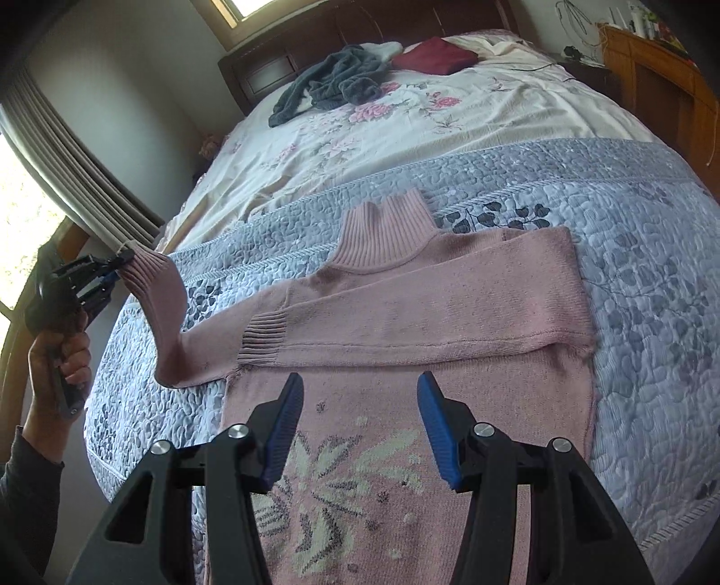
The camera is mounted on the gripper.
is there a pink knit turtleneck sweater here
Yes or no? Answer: yes
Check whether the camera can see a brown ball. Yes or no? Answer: no
